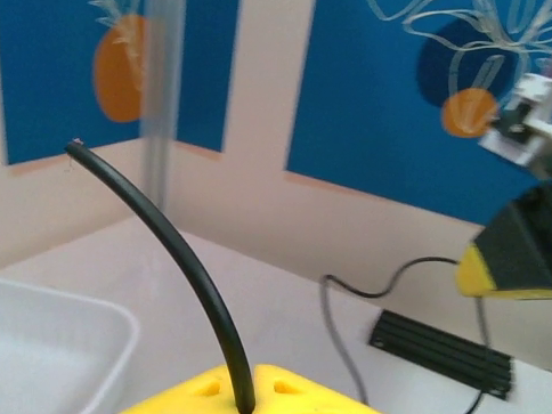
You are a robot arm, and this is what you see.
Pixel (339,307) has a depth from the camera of 59 centimeters.
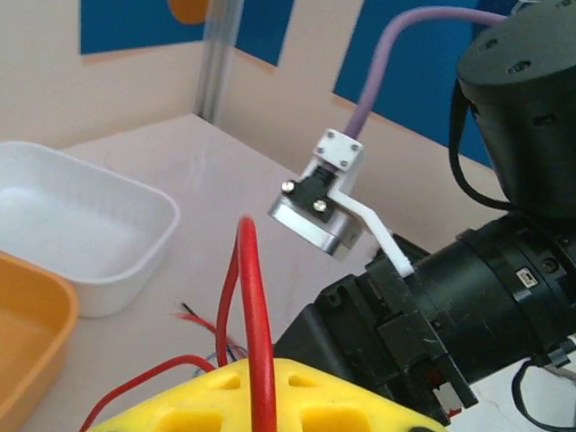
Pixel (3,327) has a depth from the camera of 38 centimeters.
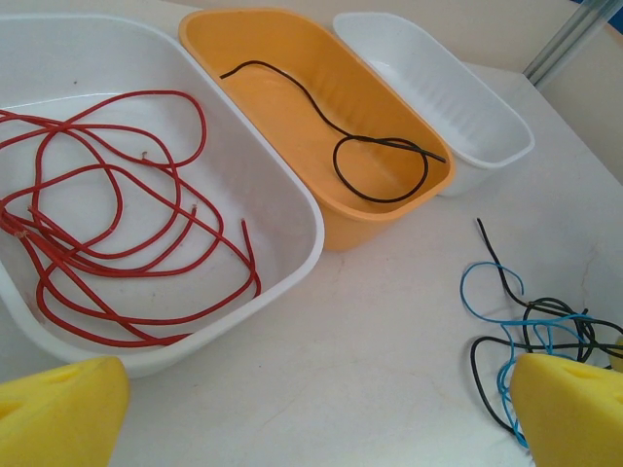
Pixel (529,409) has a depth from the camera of 9 centimeters.
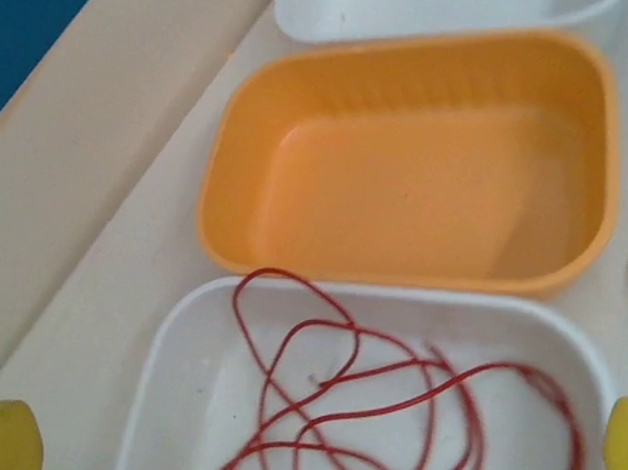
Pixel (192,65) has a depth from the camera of 50 centimeters.
